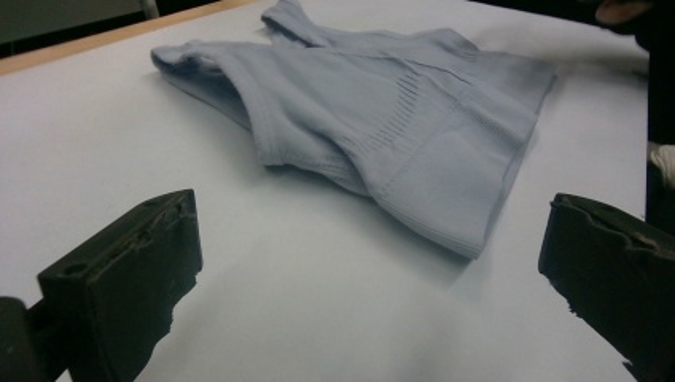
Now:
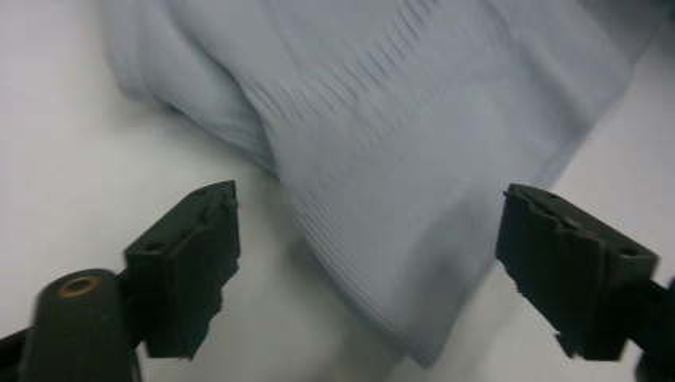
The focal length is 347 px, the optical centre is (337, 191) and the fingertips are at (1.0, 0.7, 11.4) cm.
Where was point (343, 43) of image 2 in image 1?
[374, 118]
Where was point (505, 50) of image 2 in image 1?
[461, 113]
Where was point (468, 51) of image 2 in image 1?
[442, 115]
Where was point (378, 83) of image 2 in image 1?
[399, 134]
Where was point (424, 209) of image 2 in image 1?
[447, 188]
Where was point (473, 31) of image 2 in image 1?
[440, 105]
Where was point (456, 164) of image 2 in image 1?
[456, 168]
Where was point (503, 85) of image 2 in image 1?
[467, 130]
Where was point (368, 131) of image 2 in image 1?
[403, 155]
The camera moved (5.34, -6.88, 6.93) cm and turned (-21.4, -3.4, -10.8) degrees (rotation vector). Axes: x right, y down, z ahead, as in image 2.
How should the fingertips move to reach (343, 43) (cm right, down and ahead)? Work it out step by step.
In image 1: (374, 118)
Lens distortion: small
Without the rotation = (374, 118) rotated by (21.4, 3.4, 10.8) degrees = (432, -25)
Shift in x = 432 - 343 = 89 px
Pixels from centre = 432 - 337 = 95 px
Depth = (focal length × move right - pixels from centre × move ahead) / shift = (347 × 5.34 - 95 × 6.93) / 89 = (1852.98 - 658.35) / 89 = 1194.63 / 89 = 13.4 cm
Right of the camera = (x - centre x) × depth / focal length = (343 - 337) × 13.4 / 347 = 0.2 cm
Down from the camera = (y - centre y) × depth / focal length = (43 - 191) × 13.4 / 347 = -5.7 cm
From the fingertips = (right, down, depth) - fingertips = (0.2, -5.7, 13.4) - (1.0, 0.7, 11.4) = (-0.8, -6.4, 2.0) cm
Between the fingers? no
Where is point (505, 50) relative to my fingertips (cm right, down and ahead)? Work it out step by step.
In image 1: (461, 113)
Lens distortion: small
Without the rotation = (461, 113) rotated by (21.4, 3.4, 10.8) degrees = (536, -13)
Shift in y = -13 - 50 = -63 px
Pixels from centre = -13 - 191 = -204 px
Depth = (focal length × move down - pixels from centre × move ahead) / shift = (347 × (-6.88) - (-204) × 6.93) / (-63) = (-2387.36 - (-1413.72)) / (-63) = -973.64 / (-63) = 15.5 cm
Right of the camera = (x - centre x) × depth / focal length = (505 - 337) × 15.5 / 347 = 7.5 cm
Down from the camera = (y - centre y) × depth / focal length = (50 - 191) × 15.5 / 347 = -6.3 cm
From the fingertips = (right, down, depth) - fingertips = (7.5, -6.3, 15.5) - (1.0, 0.7, 11.4) = (6.5, -7.0, 4.1) cm
Between the fingers? no
